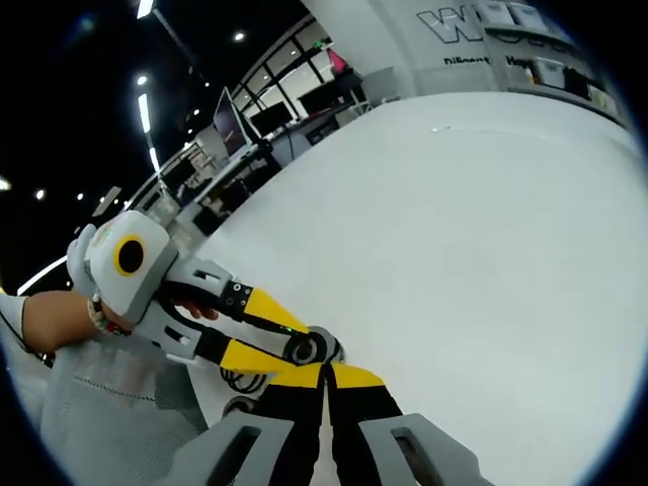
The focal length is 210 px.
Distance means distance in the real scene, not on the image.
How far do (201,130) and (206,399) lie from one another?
5.808 m

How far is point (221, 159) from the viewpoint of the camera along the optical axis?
4.365 meters

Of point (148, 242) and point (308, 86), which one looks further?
point (308, 86)

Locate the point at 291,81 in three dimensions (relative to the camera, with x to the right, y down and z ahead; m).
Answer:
(-0.628, -3.121, 2.808)

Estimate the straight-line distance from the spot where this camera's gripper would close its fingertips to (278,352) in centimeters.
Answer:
6.4

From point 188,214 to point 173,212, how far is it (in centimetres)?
178.0

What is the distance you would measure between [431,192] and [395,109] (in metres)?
0.664

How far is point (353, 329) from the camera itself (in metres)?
0.152

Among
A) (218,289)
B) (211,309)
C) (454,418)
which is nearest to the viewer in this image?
(454,418)

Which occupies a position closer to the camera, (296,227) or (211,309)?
(211,309)

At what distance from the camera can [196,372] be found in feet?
0.637

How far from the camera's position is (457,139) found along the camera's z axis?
282mm

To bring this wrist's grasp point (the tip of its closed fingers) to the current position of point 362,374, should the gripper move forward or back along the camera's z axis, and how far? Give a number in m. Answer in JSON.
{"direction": "back", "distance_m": 0.041}

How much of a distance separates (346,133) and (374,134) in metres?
0.178

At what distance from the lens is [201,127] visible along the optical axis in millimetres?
3844

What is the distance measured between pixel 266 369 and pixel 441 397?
10.7 centimetres

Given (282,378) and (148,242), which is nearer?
(282,378)

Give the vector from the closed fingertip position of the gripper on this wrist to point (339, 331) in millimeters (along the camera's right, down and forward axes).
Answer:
(6, -5, 31)

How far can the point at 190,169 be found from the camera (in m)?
2.811

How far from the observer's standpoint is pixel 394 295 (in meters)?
0.156

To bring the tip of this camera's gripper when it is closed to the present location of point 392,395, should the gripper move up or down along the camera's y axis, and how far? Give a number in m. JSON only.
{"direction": "down", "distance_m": 0.021}

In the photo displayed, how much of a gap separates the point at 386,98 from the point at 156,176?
17.421ft

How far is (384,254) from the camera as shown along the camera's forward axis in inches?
7.48

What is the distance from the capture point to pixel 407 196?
0.763 feet

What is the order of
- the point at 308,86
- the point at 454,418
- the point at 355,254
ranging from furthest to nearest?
the point at 308,86 > the point at 355,254 > the point at 454,418

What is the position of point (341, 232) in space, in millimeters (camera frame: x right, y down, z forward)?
(17, -29, 244)

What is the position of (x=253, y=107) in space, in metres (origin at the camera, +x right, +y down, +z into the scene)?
(-1.574, -3.236, 3.605)
